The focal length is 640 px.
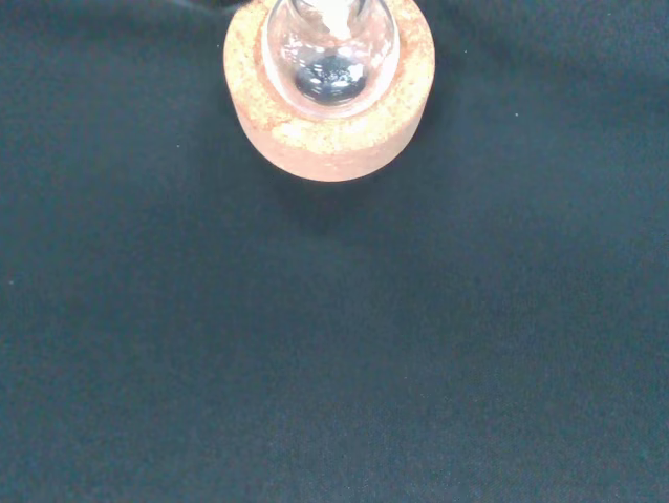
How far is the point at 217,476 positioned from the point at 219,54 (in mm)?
167

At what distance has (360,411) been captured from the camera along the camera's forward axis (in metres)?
0.237

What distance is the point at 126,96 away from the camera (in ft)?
0.864

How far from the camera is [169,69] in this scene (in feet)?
0.874

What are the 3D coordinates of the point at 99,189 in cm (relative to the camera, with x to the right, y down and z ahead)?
(-9.3, -2.4, 25.4)

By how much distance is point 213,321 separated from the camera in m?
0.244

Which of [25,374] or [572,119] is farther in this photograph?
[572,119]

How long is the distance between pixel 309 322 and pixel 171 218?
6.8 cm

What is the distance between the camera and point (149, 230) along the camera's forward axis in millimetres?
251

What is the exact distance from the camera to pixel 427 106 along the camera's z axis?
26.5 cm

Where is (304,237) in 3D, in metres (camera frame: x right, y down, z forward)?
(-0.012, -0.005, 0.252)

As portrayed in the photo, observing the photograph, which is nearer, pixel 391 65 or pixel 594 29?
pixel 391 65

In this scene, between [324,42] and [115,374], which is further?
[115,374]

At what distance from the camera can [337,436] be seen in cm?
23.5

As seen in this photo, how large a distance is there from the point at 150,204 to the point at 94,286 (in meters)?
0.038

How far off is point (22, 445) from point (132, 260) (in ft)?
0.249

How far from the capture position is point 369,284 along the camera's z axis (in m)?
0.248
